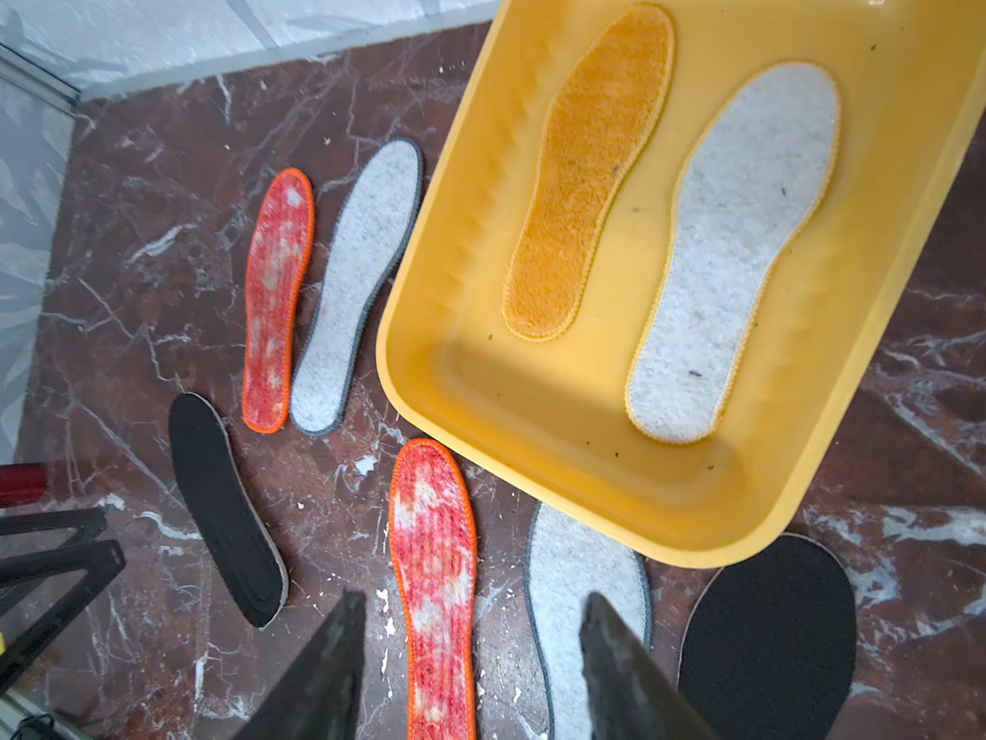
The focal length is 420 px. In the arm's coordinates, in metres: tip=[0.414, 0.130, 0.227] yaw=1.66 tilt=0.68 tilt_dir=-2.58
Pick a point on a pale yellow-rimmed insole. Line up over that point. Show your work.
Pale yellow-rimmed insole: at (735, 250)
Spot straight below the gripper: (562, 506)
Gap right in the picture ≈ 0.103 m
Gap up in the picture ≈ 0.144 m
Picture right, in the arm's axes = (cos(yaw), sin(yaw)) = (cos(1.66), sin(1.66)) = (-0.089, 0.996)
Picture up, in the arm's axes = (-sin(yaw), cos(yaw)) = (-0.996, -0.089)
Move = gap right × picture right + gap up × picture up = 0.103 × (-0.089, 0.996) + 0.144 × (-0.996, -0.089) = (-0.153, 0.090) m
Target = tip + move = (0.414, 0.130) + (-0.153, 0.090) = (0.261, 0.220) m
Distance to move = √((-0.153)² + 0.090²) = 0.178 m
Lined up to begin with (within 0.02 m)? 0.178 ≥ 0.02, so no
